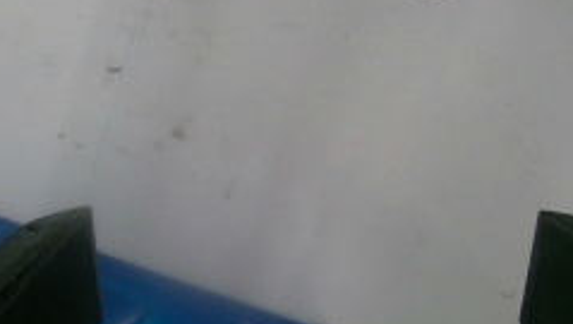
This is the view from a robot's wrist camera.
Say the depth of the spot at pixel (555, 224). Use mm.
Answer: Depth: 87 mm.
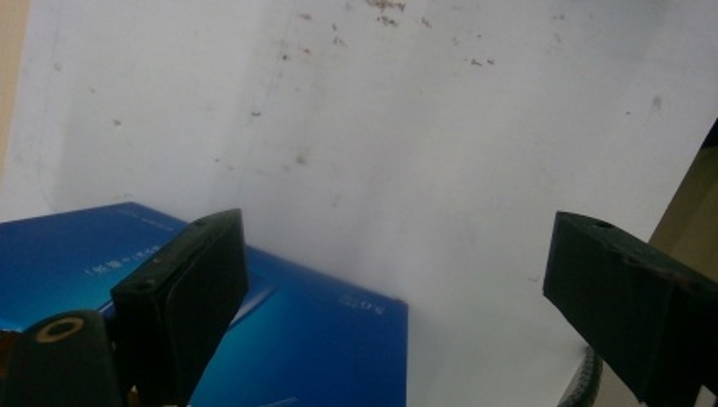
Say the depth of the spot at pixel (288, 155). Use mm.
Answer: Depth: 282 mm.
